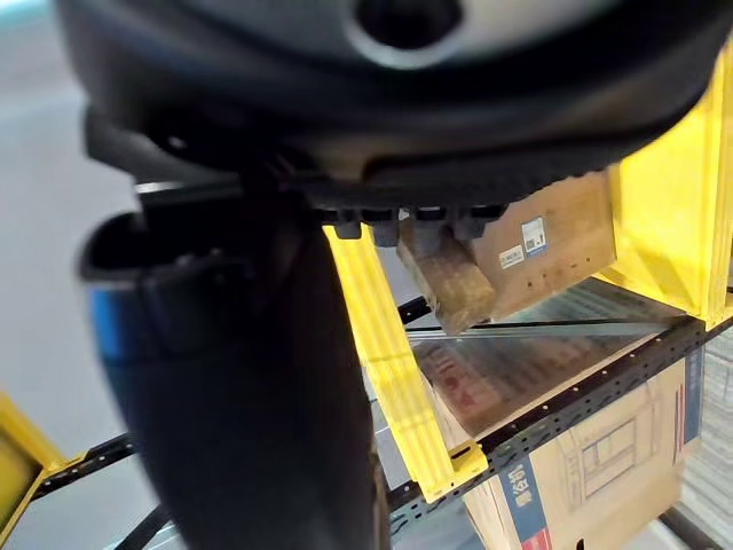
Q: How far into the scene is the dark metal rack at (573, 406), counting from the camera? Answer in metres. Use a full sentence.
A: The z-distance from the camera to the dark metal rack at (573, 406) is 0.517 m.
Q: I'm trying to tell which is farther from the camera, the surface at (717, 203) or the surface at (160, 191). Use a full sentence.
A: Of the surface at (717, 203) and the surface at (160, 191), the one sitting further away is the surface at (717, 203).
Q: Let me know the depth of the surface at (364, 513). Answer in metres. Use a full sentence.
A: The range from the camera to the surface at (364, 513) is 0.069 m.
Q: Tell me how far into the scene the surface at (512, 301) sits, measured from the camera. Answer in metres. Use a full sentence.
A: From where the picture was taken, the surface at (512, 301) is about 0.617 m away.
